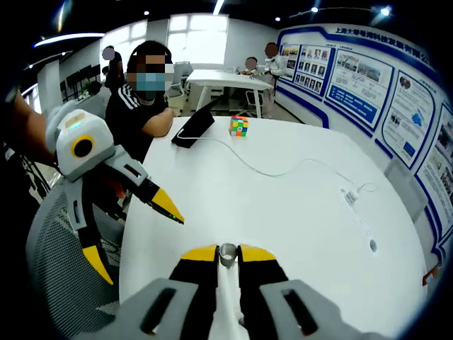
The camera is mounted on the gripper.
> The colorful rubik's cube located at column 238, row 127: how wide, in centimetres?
6.1 centimetres
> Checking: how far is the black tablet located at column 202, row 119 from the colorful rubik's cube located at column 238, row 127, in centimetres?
13.4 centimetres
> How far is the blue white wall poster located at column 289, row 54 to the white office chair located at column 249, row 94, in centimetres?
228.1 centimetres
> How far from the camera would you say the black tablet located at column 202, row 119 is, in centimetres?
50.7 centimetres
